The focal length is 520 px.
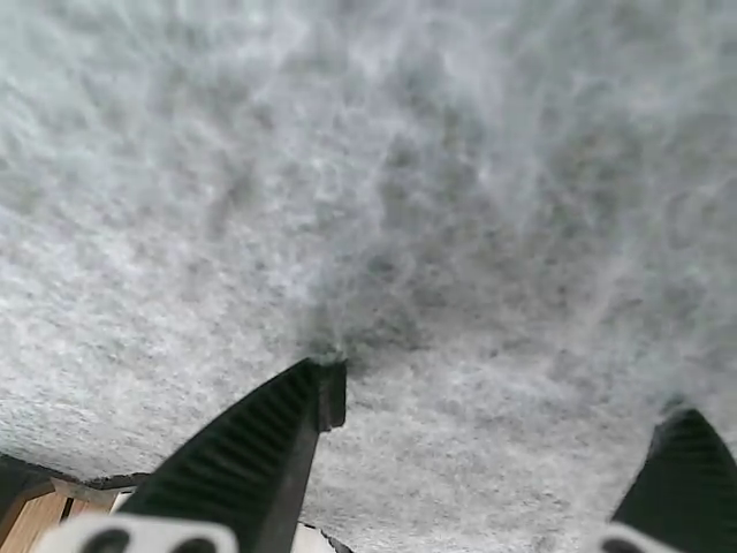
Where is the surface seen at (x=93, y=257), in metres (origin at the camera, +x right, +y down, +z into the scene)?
(-0.058, -0.003, 0.114)

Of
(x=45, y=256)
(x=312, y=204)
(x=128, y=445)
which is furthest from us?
(x=128, y=445)

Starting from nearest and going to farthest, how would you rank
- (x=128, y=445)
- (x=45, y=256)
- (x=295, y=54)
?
(x=295, y=54), (x=45, y=256), (x=128, y=445)

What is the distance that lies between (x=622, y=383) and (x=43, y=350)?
0.515 ft

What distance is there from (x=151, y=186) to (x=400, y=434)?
100 millimetres

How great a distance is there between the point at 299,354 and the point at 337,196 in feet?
0.18

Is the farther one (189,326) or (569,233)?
(189,326)

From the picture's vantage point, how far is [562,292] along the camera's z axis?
93mm

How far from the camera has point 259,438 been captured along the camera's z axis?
9.8 cm

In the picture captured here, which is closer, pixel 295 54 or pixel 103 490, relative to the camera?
pixel 295 54

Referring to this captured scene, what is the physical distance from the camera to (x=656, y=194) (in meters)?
0.07

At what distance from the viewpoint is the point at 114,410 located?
184 millimetres

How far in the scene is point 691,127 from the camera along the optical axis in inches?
2.60

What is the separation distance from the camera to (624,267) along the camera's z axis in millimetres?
86

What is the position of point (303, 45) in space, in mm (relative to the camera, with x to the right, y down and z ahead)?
(-8, -29, 68)

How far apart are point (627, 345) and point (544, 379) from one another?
0.068 feet

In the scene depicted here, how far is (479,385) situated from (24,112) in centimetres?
10.5

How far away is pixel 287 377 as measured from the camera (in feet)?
0.38

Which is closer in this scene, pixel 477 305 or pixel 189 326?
pixel 477 305

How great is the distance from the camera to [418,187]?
82mm

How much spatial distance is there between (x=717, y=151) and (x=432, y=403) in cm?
8.8

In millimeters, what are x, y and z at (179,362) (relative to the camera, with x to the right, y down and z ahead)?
(-51, 25, 146)

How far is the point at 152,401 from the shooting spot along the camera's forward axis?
0.17 m
